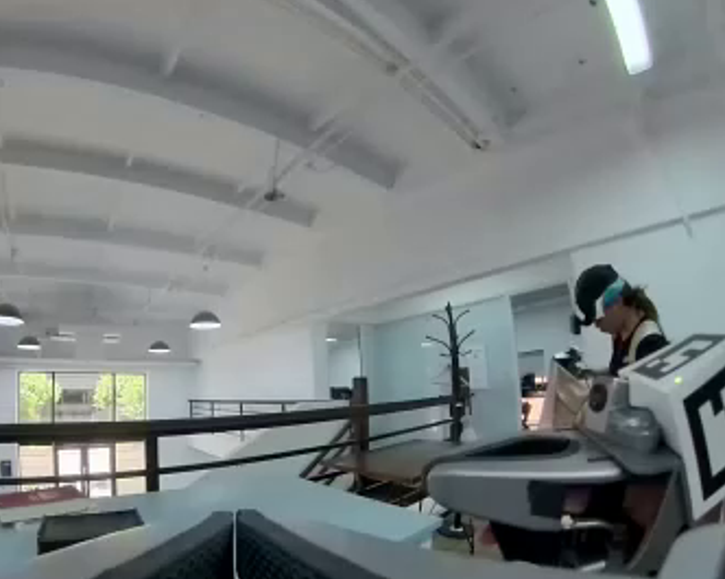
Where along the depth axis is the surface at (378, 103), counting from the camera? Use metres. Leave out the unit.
3.32

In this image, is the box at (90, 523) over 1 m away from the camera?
No.

